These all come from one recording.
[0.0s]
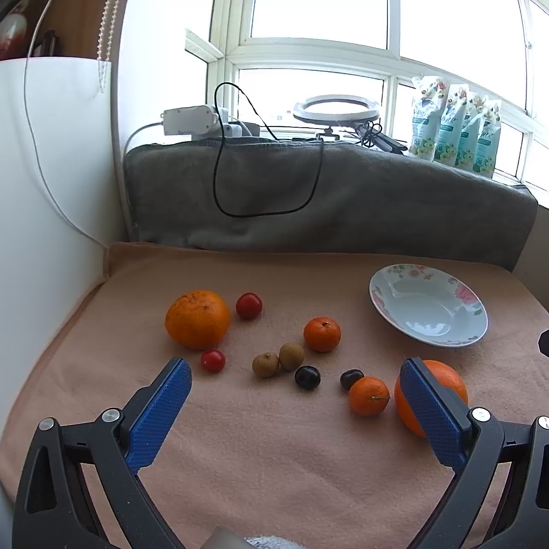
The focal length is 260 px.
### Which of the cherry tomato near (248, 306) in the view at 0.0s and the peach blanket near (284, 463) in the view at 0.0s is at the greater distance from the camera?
cherry tomato

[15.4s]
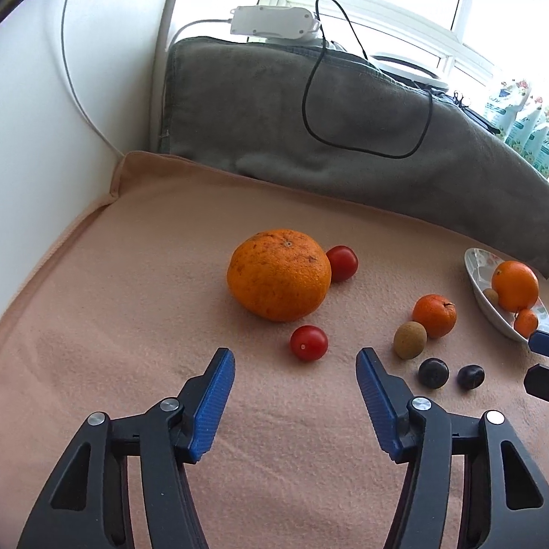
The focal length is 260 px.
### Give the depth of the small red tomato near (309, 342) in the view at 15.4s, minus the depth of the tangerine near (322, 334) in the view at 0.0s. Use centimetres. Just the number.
-10.9

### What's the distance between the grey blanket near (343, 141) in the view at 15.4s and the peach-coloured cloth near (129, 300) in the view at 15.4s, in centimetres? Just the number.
28.0

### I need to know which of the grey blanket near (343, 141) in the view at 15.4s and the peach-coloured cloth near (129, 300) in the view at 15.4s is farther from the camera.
grey blanket

